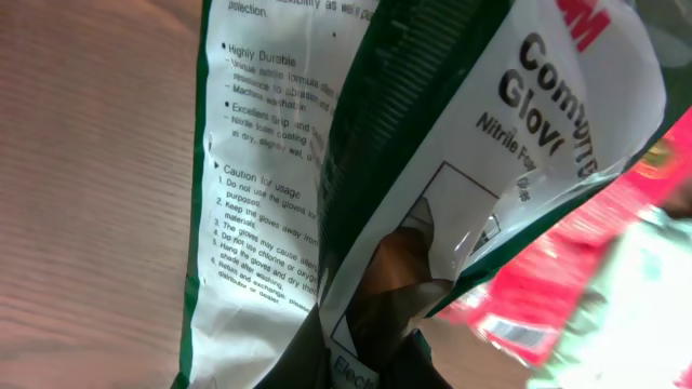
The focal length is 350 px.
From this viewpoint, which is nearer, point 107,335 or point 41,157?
point 41,157

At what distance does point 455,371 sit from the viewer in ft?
0.725

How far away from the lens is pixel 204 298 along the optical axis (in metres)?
0.188

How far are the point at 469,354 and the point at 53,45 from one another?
27.0 cm

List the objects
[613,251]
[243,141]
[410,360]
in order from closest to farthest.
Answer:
[410,360] < [243,141] < [613,251]

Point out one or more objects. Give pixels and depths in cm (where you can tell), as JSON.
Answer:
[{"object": "red pack", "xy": [562, 282], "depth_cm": 17.1}, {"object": "glove pack", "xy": [261, 217]}]

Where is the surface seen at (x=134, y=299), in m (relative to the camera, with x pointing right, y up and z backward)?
(-0.120, -0.059, -0.196)

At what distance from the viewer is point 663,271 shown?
0.175m

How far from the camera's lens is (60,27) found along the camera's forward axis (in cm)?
14.9

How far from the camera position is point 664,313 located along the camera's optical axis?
18.3 centimetres

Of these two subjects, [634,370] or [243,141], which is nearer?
[243,141]

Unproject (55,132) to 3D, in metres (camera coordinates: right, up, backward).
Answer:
(-0.138, 0.030, -0.163)

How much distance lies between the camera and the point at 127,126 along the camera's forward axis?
6.44 inches

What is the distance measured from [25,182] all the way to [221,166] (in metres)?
0.100

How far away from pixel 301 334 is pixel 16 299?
214 millimetres

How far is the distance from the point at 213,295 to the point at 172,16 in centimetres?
13.5

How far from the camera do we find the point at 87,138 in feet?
0.540

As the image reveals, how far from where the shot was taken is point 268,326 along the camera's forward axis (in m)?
0.184
